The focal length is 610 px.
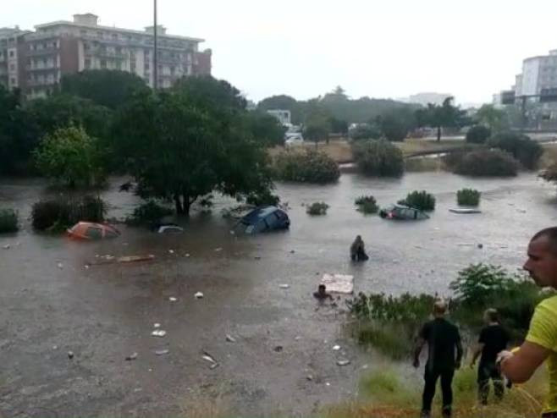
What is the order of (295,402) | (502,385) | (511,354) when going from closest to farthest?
(511,354) → (502,385) → (295,402)

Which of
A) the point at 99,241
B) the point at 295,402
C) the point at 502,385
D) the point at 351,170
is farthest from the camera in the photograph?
the point at 351,170

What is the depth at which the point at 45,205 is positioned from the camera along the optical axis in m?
22.6

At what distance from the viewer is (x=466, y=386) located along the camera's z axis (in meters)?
7.56

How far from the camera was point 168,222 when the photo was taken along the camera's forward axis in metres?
24.1

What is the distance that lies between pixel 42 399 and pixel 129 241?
12.4 m

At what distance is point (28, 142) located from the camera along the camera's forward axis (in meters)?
41.5

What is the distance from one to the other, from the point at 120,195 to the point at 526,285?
25299mm

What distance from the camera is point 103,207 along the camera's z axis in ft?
79.4

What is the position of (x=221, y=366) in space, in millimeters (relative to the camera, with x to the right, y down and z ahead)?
(-900, 2488, 9539)

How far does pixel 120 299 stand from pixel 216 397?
5.66m

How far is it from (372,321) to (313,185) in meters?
29.5

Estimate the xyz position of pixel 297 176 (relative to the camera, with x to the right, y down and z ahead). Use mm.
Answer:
(1336, -2287, 42469)

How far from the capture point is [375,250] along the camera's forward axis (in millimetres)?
19547

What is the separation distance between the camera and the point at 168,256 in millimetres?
18234

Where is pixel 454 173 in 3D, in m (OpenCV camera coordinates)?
(14.35, -2.87, 49.44)

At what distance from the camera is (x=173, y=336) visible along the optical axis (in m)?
10.9

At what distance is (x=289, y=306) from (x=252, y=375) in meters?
3.93

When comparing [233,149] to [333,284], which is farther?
[233,149]

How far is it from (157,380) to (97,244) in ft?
38.7

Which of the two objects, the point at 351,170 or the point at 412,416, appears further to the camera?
the point at 351,170

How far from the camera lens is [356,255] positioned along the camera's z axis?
1806cm
